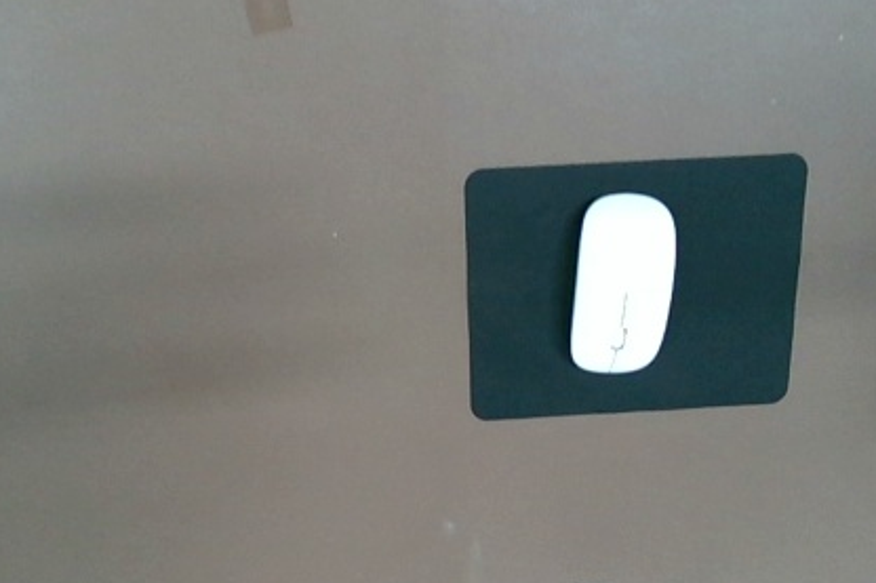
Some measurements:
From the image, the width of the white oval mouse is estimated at 60mm.
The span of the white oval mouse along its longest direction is 111mm.
